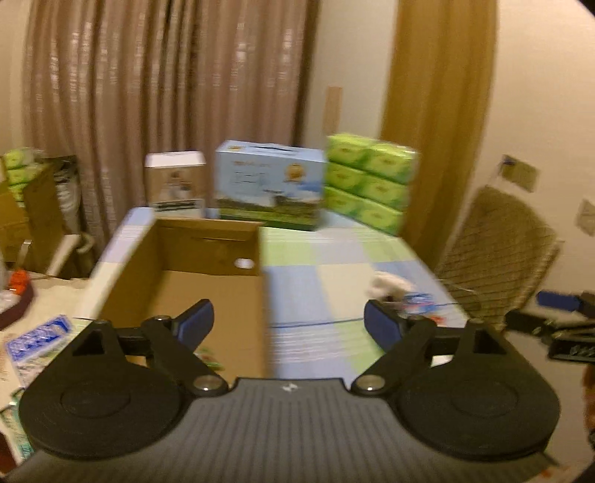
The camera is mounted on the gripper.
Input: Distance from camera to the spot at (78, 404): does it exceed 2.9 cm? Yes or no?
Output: yes
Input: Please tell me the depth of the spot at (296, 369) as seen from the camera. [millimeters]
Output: about 397 mm
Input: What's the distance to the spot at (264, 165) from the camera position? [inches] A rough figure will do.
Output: about 27 in
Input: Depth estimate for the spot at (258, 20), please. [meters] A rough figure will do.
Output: about 1.18 m
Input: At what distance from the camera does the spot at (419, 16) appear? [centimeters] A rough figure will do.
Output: about 60 cm
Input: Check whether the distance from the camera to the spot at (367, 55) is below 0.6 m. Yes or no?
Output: no
